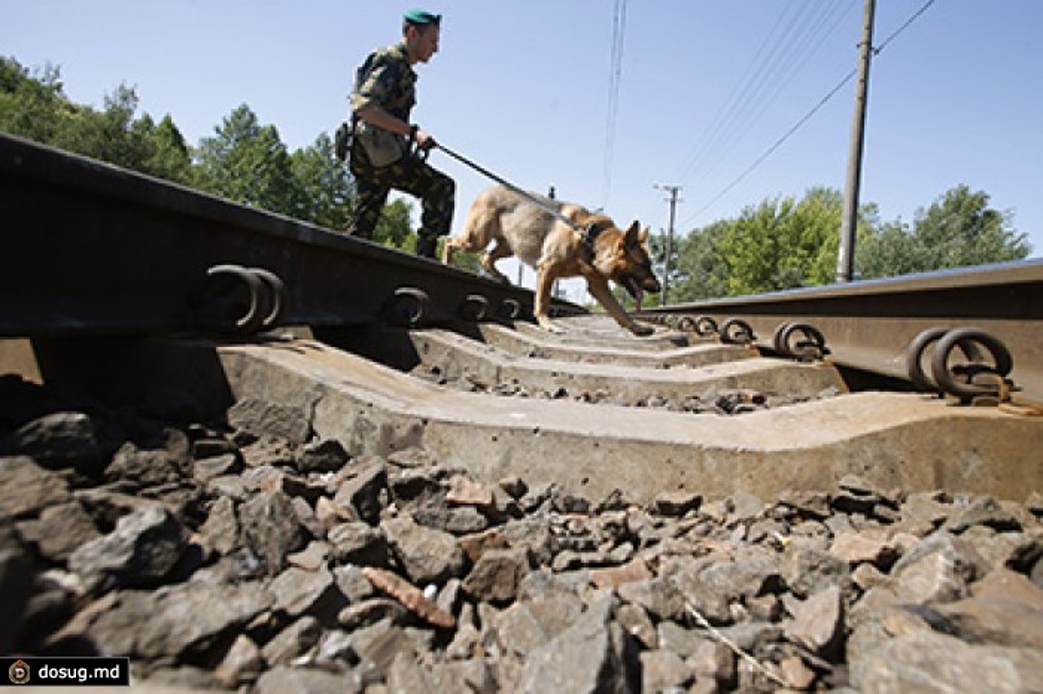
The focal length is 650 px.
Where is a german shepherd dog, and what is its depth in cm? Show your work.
Pixel: (559, 249)
Endpoints: (467, 218), (659, 286)
Size in the image = sqrt((659 - 467)^2 + (286 - 218)^2) = 204 px
Physical size: about 112.4 cm
Depth = focal length * physical size / size in the image = 650 * 112.4 / 204 = 358.1 cm
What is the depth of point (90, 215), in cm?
124.2
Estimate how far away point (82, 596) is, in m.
0.864
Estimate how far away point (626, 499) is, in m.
1.179
